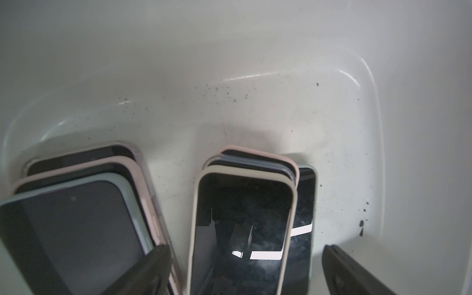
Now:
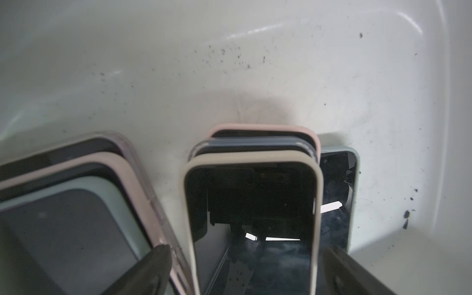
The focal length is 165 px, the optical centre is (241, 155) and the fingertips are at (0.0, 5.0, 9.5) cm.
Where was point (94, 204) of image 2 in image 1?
[112, 193]
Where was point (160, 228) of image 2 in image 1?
[157, 221]
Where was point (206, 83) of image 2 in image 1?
[202, 110]
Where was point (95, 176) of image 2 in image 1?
[115, 173]
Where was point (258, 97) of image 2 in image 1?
[241, 123]
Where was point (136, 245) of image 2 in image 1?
[139, 228]
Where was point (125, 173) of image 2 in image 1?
[136, 173]
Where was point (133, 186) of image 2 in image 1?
[141, 184]
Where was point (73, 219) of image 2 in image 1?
[95, 203]
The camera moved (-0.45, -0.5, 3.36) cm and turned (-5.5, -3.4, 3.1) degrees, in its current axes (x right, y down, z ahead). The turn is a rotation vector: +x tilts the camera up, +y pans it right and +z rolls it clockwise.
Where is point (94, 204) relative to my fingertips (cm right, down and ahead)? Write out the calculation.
Same point in image 1: (112, 193)
Lens distortion: small
With the camera's turn undone = (112, 193) rotated by (5.5, 3.4, -3.1) degrees = (131, 182)
Disparity in x = 131 - 94 = 37 px
Pixels from centre = 131 - 241 = -110 px
Depth = (focal length * move right - pixels from centre * move ahead) / disparity = (165 * (-0.45) - (-110) * 3.36) / 37 = (-74.25 - (-369.6)) / 37 = 295.35 / 37 = 8.0 cm
Right of the camera ≈ -7.2 cm
Down from the camera ≈ 2.2 cm
From the fingertips = (right, down, depth) - fingertips = (-7.2, 2.2, 8.0) - (0.0, 5.0, 9.5) = (-7.2, -2.8, -1.5) cm
Is that point where the fingertips would close? no
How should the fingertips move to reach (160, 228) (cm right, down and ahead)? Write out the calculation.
Same point in image 1: (157, 221)
Lens distortion: small
With the camera's turn undone = (157, 221) rotated by (5.5, 3.4, -3.1) degrees = (175, 206)
Disparity in y = 206 - 228 = -22 px
Pixels from centre = 206 - 155 = 51 px
Depth = (focal length * move down - pixels from centre * move ahead) / disparity = (165 * (-0.5) - 51 * 3.36) / (-22) = (-82.5 - 171.36) / (-22) = -253.86 / (-22) = 11.5 cm
Right of the camera ≈ -5.6 cm
Down from the camera ≈ 4.8 cm
From the fingertips = (right, down, depth) - fingertips = (-5.6, 4.8, 11.5) - (0.0, 5.0, 9.5) = (-5.6, -0.2, 2.0) cm
Is that point where the fingertips would close? no
